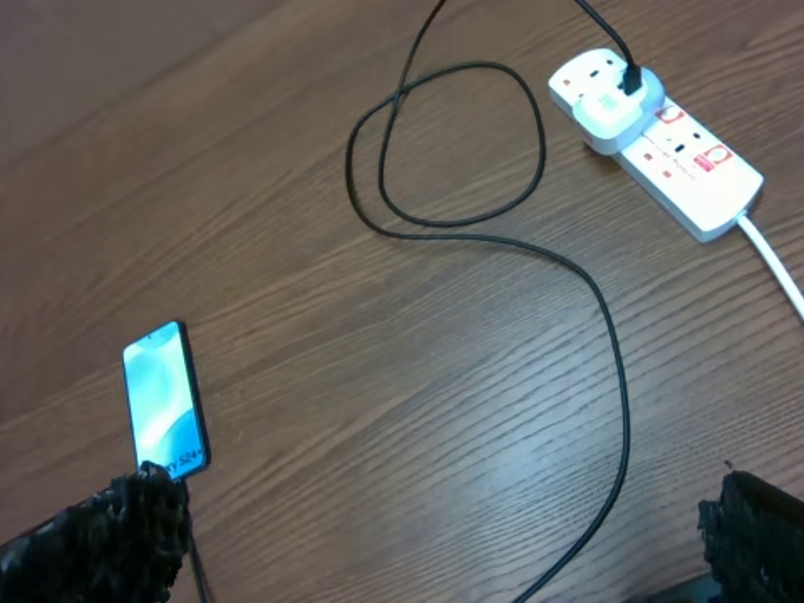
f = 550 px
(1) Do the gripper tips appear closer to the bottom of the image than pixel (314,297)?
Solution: Yes.
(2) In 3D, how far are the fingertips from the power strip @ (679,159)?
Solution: ~40.9 centimetres.
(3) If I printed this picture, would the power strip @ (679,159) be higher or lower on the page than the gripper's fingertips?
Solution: Higher.
